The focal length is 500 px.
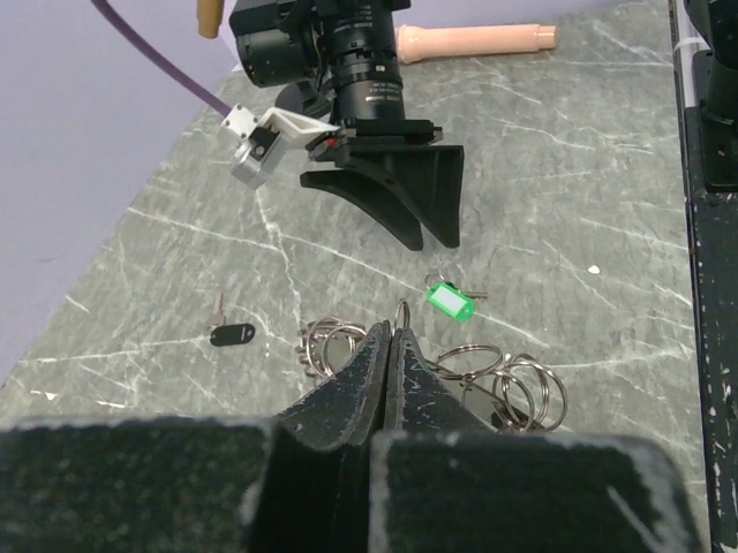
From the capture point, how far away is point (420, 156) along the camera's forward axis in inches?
14.76

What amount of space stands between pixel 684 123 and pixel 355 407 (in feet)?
1.72

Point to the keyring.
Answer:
(518, 388)

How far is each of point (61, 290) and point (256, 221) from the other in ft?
0.90

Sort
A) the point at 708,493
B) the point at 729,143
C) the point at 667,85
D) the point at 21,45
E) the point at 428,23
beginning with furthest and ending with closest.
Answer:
the point at 428,23
the point at 21,45
the point at 667,85
the point at 729,143
the point at 708,493

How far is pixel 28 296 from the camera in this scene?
0.64m

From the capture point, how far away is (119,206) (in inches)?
29.08

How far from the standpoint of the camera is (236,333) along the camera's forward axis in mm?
511

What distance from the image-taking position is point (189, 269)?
605 mm

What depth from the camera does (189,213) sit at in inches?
26.66

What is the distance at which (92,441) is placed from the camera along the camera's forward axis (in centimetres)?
3.5

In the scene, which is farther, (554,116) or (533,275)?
(554,116)

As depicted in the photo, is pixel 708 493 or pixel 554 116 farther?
pixel 554 116

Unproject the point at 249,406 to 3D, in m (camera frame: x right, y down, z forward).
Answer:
(-0.105, 0.116, 0.456)

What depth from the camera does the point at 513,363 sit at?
38.2 centimetres

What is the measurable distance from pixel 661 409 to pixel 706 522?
72mm

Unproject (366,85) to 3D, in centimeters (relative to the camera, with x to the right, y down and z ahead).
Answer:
(-0.1, -14.4, 37.8)

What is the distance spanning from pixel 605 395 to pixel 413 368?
0.29 metres
